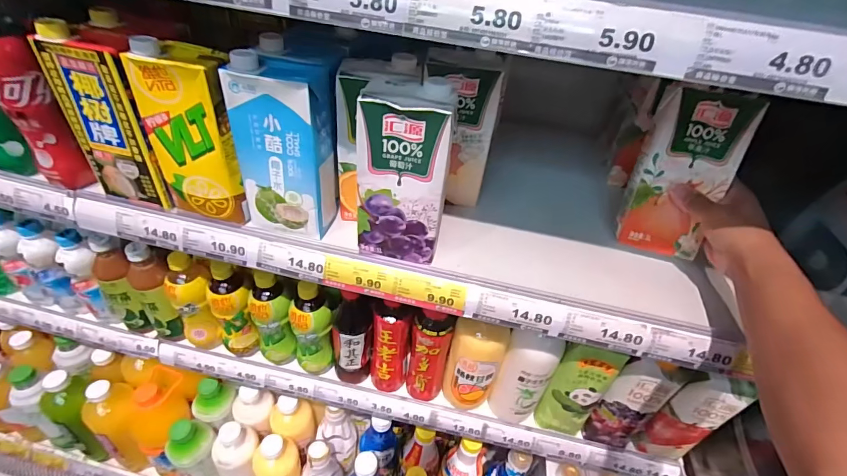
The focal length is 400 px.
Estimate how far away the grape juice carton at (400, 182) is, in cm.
44.6
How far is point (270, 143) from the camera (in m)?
0.427
